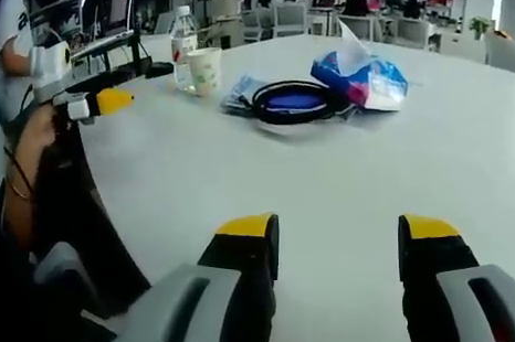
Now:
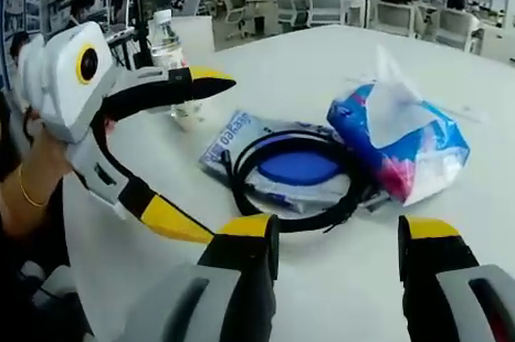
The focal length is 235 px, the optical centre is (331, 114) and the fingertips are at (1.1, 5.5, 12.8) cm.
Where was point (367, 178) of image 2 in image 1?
[340, 100]
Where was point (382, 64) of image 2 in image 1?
[344, 35]
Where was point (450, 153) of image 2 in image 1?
[393, 84]
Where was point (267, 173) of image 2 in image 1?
[274, 104]
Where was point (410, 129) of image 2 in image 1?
[364, 65]
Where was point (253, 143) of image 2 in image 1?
[261, 89]
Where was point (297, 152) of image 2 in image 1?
[291, 94]
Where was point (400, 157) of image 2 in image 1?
[360, 81]
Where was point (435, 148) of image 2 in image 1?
[381, 74]
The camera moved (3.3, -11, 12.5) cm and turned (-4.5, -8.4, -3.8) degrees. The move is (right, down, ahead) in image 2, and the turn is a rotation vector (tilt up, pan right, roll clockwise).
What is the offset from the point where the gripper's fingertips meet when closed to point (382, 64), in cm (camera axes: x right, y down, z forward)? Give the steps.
In image 1: (344, 35)
Lens distortion: too large to triangulate
Estimated depth: about 22.5 cm
Right of the camera: about 5.1 cm
Down from the camera: about -5.0 cm
Offset = (right, down, depth) - fingertips = (5.1, -5.0, 22.5) - (1.1, 5.5, 12.8) = (4.0, -10.5, 9.7) cm
Would closing now pinch that exact spot? no
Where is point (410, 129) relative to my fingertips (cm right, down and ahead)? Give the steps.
In image 1: (364, 65)
Lens distortion: small
Without the rotation = (364, 65) rotated by (4.5, 8.4, 3.8) degrees = (405, 47)
Parallax in y = 47 - 129 = -82 px
Pixels from centre = 47 - 114 = -67 px
Depth = (focal length * move down - pixels from centre * move ahead) / parallax = (235 * (-11) - (-67) * 12.5) / (-82) = (-2585 - (-837.5)) / (-82) = -1747.5 / (-82) = 21.3 cm
Right of the camera: about 7.5 cm
Down from the camera: about 1.4 cm
Offset = (right, down, depth) - fingertips = (7.5, 1.4, 21.3) - (1.1, 5.5, 12.8) = (6.4, -4.1, 8.5) cm
Would closing now pinch that exact spot? no
